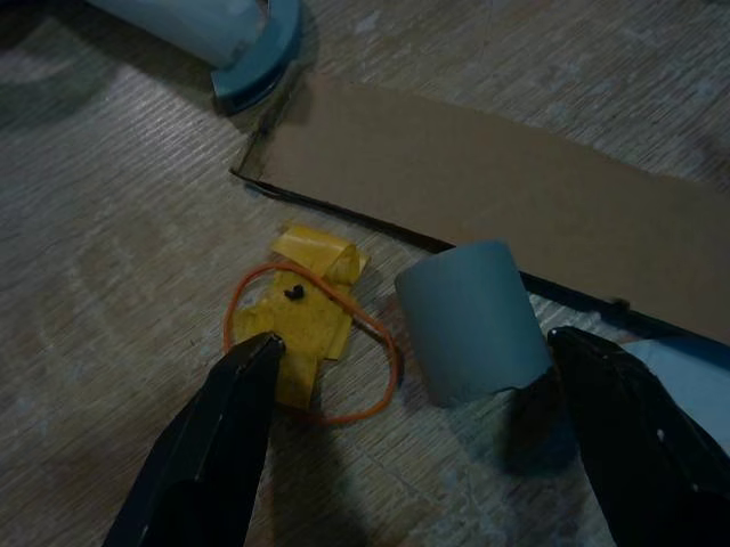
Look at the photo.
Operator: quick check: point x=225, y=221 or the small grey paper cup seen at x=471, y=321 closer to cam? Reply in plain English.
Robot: Out of point x=225, y=221 and the small grey paper cup seen at x=471, y=321, closest to the camera is the small grey paper cup seen at x=471, y=321.
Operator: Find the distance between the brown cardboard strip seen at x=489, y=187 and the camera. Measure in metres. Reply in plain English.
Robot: The range from the camera to the brown cardboard strip seen at x=489, y=187 is 0.131 metres.
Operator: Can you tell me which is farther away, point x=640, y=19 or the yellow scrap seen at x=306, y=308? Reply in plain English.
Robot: In this photo, of point x=640, y=19 and the yellow scrap seen at x=306, y=308, the more distant one is point x=640, y=19.
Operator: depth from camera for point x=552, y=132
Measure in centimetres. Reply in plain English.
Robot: The range from the camera to point x=552, y=132 is 13.7 centimetres.
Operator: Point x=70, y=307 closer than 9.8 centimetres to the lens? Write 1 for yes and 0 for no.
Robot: 0
